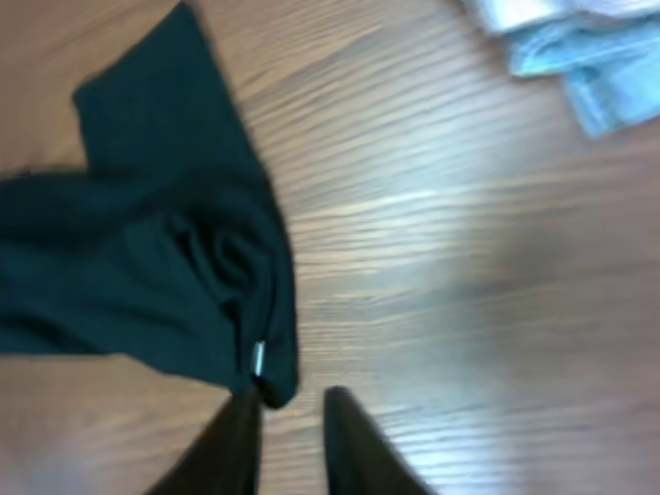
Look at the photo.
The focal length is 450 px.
Distance from the fingertips to the black garment at (121, 259): 358 millimeters.
